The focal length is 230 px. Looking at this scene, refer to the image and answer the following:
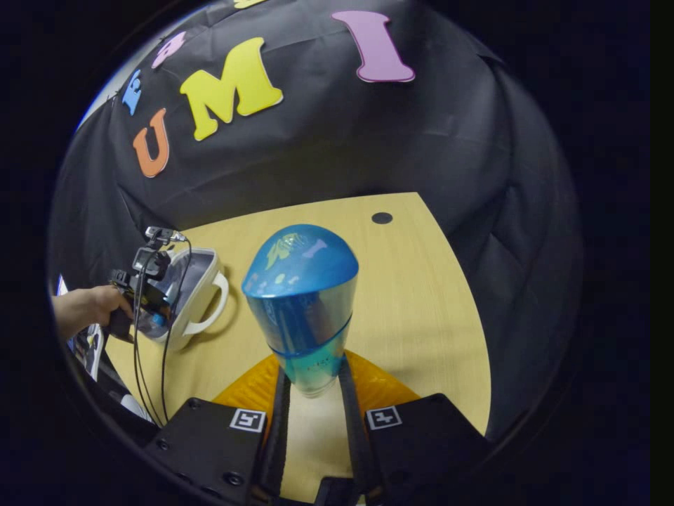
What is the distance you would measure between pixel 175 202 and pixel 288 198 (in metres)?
0.528

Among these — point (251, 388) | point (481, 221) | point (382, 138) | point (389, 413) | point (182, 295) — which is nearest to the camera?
point (389, 413)

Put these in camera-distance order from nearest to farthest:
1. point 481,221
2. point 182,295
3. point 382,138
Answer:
1. point 182,295
2. point 382,138
3. point 481,221

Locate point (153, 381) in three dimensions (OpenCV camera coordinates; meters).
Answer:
(-0.398, 0.317, 0.306)

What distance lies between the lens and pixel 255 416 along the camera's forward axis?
5.9 centimetres

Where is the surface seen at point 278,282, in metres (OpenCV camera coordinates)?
(-0.016, 0.009, 0.061)

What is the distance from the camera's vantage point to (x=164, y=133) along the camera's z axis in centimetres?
57.3

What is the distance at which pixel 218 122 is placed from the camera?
0.561 metres

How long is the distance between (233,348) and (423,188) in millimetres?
745

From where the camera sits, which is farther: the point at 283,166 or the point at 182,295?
the point at 283,166

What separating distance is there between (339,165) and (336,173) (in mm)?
31

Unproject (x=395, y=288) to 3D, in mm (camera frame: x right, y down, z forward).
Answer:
(111, 72, 417)

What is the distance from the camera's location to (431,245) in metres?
0.495

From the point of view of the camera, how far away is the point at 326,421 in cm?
23.5

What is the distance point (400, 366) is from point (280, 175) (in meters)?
0.679

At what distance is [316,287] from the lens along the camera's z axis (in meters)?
0.062

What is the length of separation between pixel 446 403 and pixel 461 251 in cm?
98.7

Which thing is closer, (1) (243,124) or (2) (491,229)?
(1) (243,124)

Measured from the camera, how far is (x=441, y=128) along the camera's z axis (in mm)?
563

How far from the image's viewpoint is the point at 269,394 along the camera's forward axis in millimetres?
83

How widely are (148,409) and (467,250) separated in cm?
123.1

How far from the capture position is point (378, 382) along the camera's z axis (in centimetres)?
9.4
